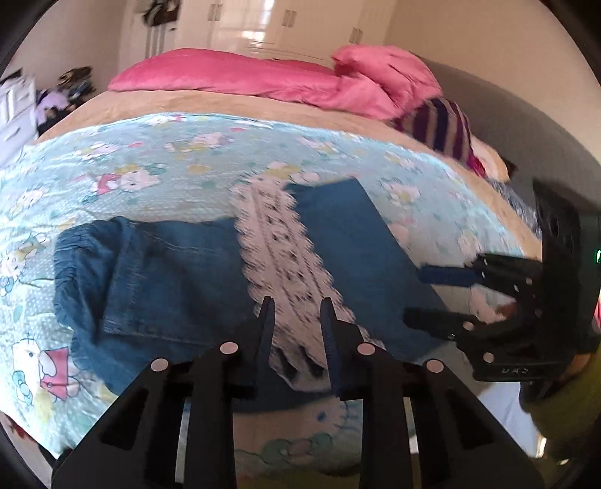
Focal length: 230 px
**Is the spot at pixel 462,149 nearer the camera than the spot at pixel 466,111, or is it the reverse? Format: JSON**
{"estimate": "spot at pixel 462,149"}

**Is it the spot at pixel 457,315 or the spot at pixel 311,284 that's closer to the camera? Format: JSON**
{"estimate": "spot at pixel 457,315"}

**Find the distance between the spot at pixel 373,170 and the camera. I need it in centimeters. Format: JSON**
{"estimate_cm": 42.9}

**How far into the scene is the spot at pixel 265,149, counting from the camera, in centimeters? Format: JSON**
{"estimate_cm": 38.5}

